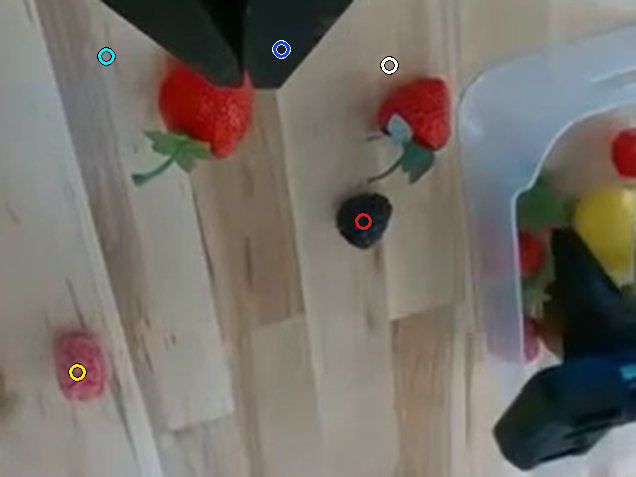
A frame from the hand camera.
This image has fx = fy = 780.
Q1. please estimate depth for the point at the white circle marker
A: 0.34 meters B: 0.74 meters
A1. A

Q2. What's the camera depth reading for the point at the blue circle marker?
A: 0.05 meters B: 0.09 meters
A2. B

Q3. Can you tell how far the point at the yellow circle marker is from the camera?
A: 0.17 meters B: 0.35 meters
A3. B

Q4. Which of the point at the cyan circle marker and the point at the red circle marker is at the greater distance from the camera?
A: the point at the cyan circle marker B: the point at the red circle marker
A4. B

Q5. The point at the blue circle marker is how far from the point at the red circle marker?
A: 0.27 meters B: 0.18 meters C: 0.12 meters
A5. A

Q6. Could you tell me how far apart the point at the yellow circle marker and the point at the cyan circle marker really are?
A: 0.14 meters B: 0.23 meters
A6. A

